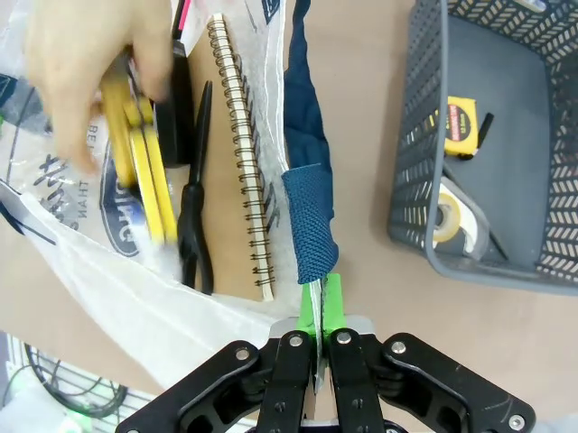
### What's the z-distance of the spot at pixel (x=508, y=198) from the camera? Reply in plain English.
The estimated depth of the spot at pixel (x=508, y=198) from the camera is 323 millimeters.

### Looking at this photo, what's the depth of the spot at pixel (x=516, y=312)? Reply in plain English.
The range from the camera to the spot at pixel (x=516, y=312) is 325 millimeters.

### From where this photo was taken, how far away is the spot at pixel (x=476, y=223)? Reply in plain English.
From where the picture was taken, the spot at pixel (x=476, y=223) is about 323 millimeters away.

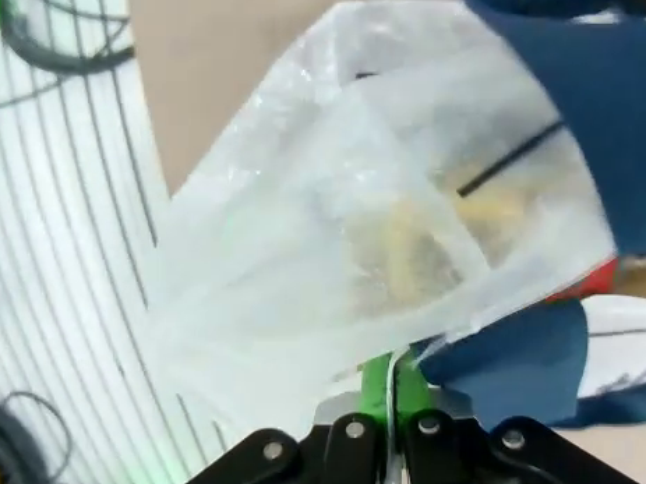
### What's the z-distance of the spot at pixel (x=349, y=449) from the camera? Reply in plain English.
The estimated depth of the spot at pixel (x=349, y=449) from the camera is 94 millimeters.

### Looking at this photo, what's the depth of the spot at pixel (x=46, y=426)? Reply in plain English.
The range from the camera to the spot at pixel (x=46, y=426) is 622 millimeters.

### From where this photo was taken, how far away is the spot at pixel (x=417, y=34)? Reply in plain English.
From where the picture was taken, the spot at pixel (x=417, y=34) is about 269 millimeters away.

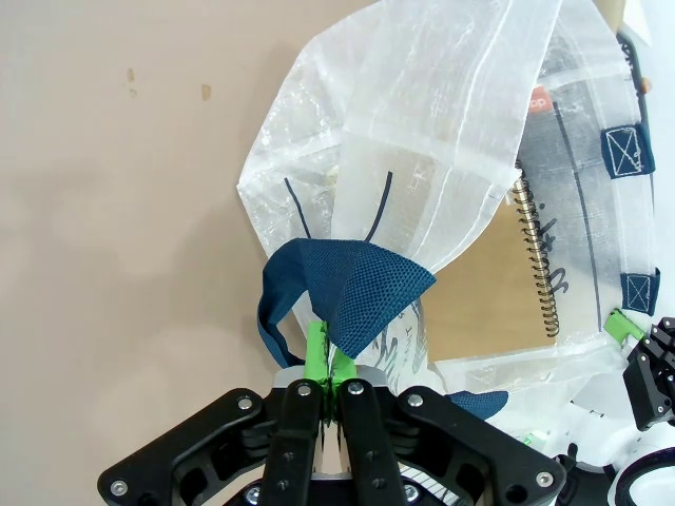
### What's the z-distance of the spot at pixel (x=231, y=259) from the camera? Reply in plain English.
The estimated depth of the spot at pixel (x=231, y=259) from the camera is 280 millimeters.

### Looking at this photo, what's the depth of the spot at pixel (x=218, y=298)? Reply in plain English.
The range from the camera to the spot at pixel (x=218, y=298) is 278 millimeters.

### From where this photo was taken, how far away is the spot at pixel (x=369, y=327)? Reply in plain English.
From where the picture was taken, the spot at pixel (x=369, y=327) is about 135 millimeters away.

